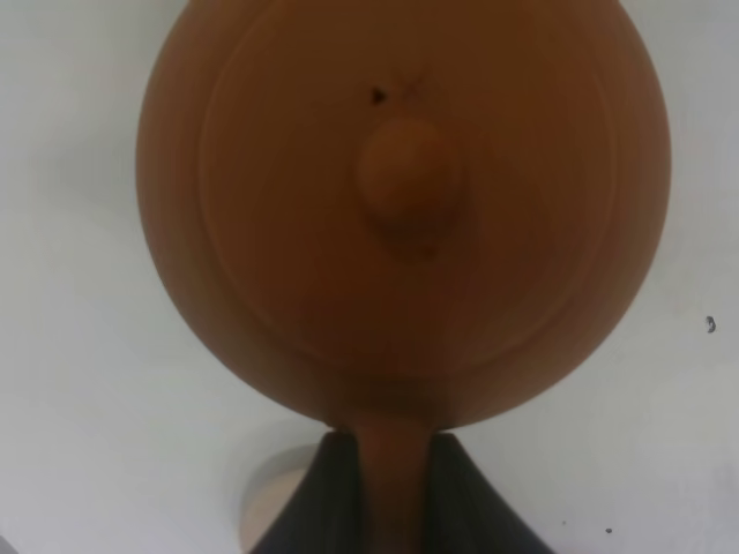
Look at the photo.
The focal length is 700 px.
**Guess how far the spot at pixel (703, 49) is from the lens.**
Looks like 6.7in.

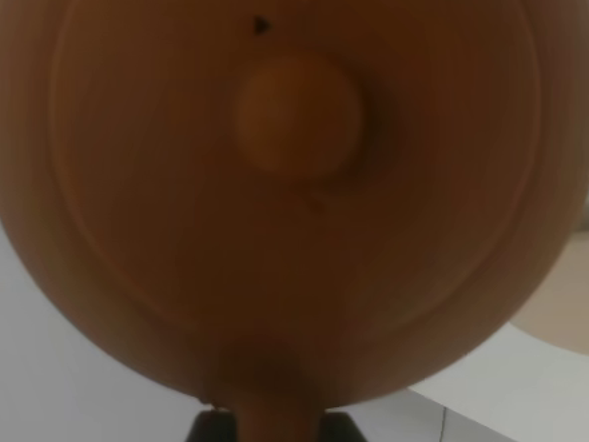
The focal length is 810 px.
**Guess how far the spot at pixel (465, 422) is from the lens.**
Looks like 18.0in.

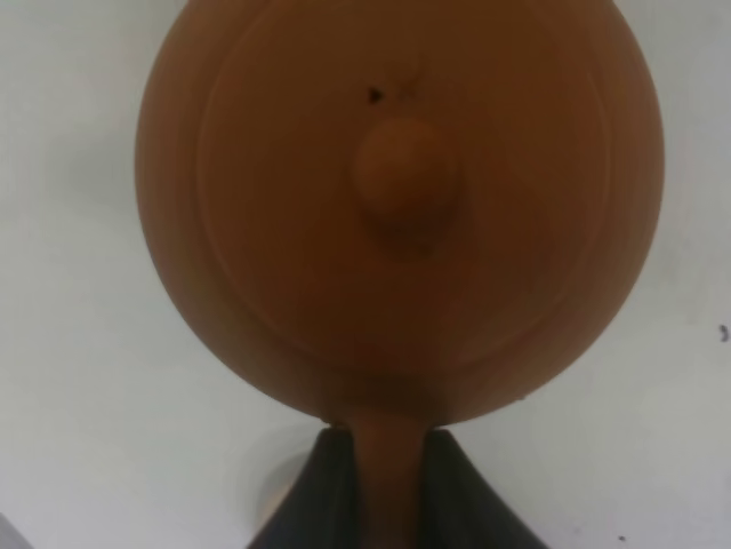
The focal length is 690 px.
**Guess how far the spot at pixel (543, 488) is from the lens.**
Looks like 10.0in.

